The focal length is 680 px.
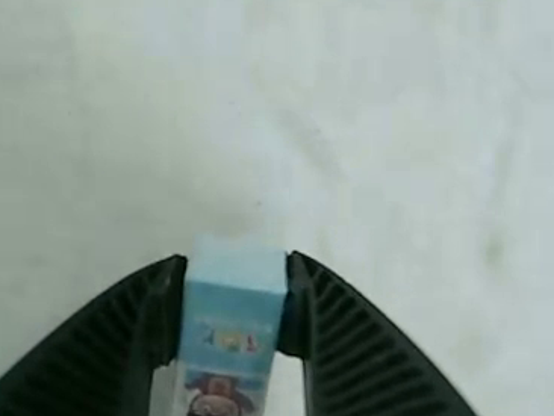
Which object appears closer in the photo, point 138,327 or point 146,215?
point 138,327

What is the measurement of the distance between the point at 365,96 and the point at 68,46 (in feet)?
0.229

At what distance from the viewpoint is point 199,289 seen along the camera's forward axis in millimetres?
124

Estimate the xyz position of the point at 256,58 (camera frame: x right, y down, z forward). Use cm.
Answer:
(-0.5, -3.4, 15.3)

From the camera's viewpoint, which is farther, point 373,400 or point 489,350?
point 489,350

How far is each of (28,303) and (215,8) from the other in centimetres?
8.3

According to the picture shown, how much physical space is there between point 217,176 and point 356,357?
0.063 metres

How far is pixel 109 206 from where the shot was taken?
0.522 ft

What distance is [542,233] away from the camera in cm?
15.1

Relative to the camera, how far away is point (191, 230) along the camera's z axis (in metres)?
0.158

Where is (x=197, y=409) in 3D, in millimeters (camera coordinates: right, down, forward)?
(-15, 38, 132)

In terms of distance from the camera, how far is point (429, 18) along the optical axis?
149mm

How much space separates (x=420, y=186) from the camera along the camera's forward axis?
153mm

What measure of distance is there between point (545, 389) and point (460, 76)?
0.071 meters

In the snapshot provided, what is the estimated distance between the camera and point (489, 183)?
151 millimetres

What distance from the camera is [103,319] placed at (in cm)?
11.4

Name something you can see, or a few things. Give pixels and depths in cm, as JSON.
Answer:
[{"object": "light blue eraser", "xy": [230, 344], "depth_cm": 12.7}]
